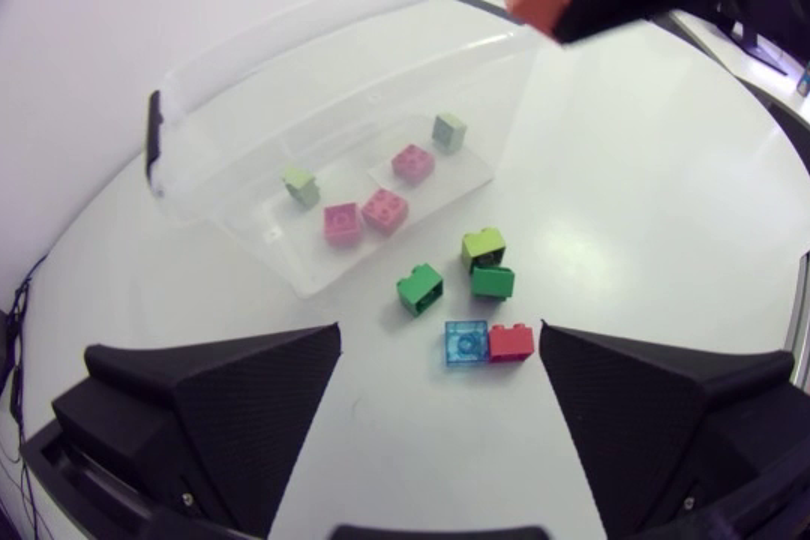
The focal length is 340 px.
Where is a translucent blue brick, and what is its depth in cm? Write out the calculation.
Location: (468, 347)
Endpoints: (467, 321), (467, 365)
Span in pixels = 365 - 321 = 44 px
True span ≈ 3.3 cm
Distance = focal length · true span / span in pixels = 340 · 3.3 / 44 = 25.5 cm
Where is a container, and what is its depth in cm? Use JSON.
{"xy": [324, 90], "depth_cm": 30.0}
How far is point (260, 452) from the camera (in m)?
0.057
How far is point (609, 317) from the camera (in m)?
0.268
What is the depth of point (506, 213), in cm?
32.4
